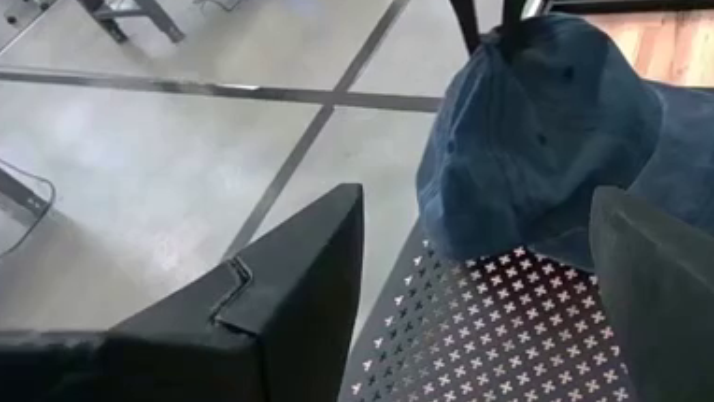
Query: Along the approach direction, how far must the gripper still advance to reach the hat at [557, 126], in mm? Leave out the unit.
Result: 269
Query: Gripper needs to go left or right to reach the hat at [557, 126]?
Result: right
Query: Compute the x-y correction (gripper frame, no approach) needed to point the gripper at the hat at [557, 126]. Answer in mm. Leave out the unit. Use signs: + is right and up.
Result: (73, -82)
